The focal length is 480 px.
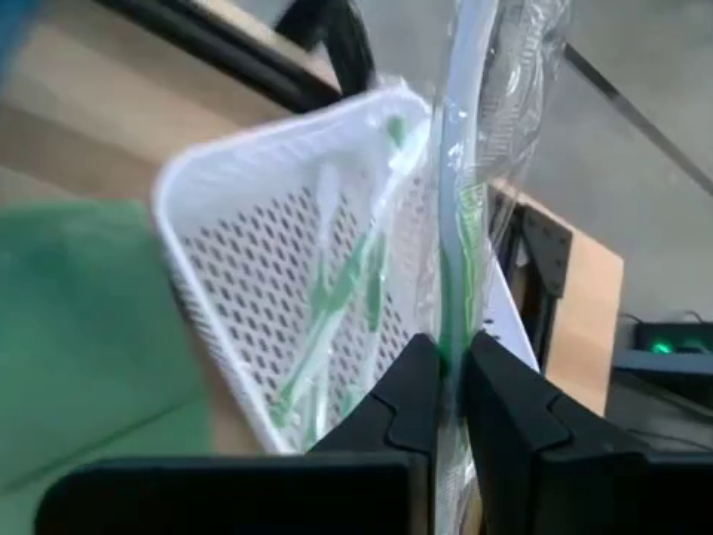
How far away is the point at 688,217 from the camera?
87.61 inches

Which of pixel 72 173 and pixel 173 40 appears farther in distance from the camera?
pixel 173 40

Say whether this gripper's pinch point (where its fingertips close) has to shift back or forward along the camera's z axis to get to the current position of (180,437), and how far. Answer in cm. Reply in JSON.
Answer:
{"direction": "forward", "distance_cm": 13.3}

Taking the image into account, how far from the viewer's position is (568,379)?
40.3 cm

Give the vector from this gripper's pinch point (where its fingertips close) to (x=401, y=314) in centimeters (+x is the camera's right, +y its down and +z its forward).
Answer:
(0.7, 1.1, 20.1)

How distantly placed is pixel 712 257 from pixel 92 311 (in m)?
2.859

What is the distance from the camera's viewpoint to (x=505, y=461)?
6.7 centimetres

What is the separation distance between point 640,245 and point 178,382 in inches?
86.65

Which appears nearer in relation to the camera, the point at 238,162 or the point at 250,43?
the point at 238,162

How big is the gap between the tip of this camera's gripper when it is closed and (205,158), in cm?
12.8

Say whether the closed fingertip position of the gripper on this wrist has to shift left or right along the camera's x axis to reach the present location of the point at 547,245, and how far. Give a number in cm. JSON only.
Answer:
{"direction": "right", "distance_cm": 13.2}

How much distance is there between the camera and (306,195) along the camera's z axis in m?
0.300

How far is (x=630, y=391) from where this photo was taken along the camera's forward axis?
1543 mm

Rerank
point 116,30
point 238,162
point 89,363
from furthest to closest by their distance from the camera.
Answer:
point 116,30
point 89,363
point 238,162

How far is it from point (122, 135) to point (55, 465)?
15.5cm

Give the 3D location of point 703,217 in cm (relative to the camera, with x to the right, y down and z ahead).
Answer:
(179.9, -25.9, 230.5)

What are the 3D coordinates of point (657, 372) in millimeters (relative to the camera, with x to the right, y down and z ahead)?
(858, 299, 1283)

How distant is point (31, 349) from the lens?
0.221 meters

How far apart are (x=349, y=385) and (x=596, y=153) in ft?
6.431

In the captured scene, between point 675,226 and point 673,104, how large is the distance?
646 mm

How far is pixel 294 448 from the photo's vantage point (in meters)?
0.270

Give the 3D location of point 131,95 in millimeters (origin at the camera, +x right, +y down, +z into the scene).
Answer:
(-114, -87, 258)

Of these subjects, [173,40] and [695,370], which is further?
[695,370]

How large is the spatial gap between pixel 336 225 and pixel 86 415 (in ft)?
0.532

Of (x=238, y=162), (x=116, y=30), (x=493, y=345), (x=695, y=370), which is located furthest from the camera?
(x=695, y=370)

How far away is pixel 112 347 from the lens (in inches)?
9.19

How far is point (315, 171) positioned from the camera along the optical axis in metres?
0.300
